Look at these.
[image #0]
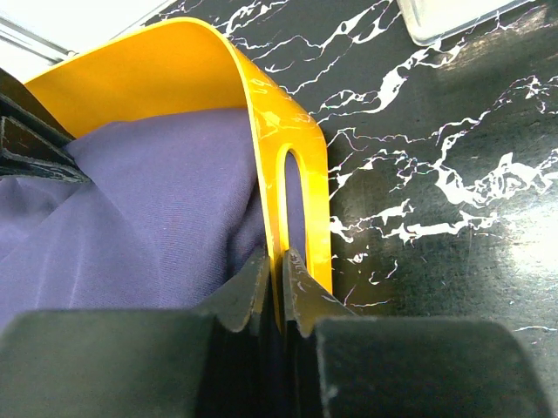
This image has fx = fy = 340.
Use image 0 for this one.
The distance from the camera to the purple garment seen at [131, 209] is 8 inches.
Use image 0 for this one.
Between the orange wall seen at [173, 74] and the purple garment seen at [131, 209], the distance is 3 inches.
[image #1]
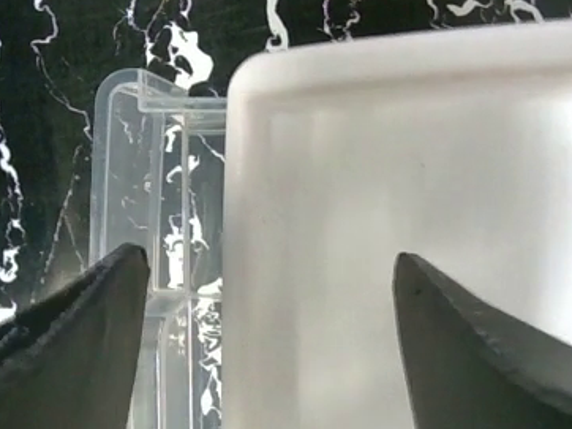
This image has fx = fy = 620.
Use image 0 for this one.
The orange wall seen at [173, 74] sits 8 inches from the camera.
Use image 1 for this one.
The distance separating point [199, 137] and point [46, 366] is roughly 11 inches.
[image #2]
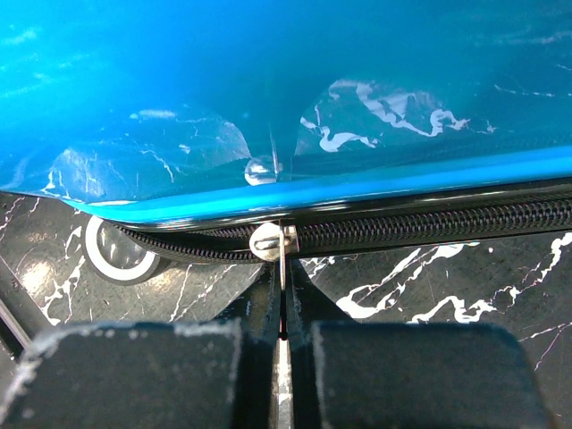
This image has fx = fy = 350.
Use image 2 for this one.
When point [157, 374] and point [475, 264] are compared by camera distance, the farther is point [475, 264].
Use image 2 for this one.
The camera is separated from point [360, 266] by 9 inches.
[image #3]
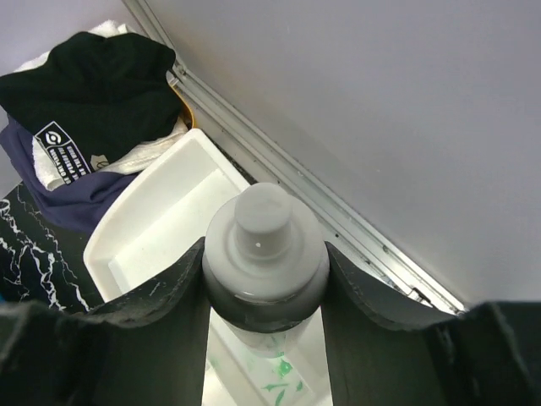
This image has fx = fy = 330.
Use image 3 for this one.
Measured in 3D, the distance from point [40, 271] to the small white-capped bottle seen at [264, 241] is 26 inches.
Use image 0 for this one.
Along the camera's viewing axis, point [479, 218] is 8 inches out.
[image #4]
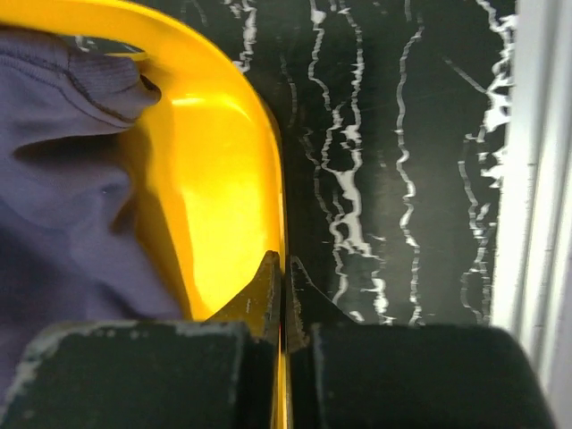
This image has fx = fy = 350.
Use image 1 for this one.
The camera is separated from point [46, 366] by 3 inches.
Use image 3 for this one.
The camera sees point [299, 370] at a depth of 10 inches.
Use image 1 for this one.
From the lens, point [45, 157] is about 15 inches away.
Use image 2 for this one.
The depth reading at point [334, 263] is 9 inches.
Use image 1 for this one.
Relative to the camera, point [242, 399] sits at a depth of 6 inches.
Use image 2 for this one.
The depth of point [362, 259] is 9 inches.
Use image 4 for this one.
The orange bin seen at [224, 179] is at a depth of 9 inches.
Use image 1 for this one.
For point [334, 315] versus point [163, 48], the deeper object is point [163, 48].
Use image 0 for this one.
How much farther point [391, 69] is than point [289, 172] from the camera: 3 inches.
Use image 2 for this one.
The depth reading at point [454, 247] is 9 inches.
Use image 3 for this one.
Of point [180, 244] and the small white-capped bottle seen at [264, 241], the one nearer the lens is the small white-capped bottle seen at [264, 241].
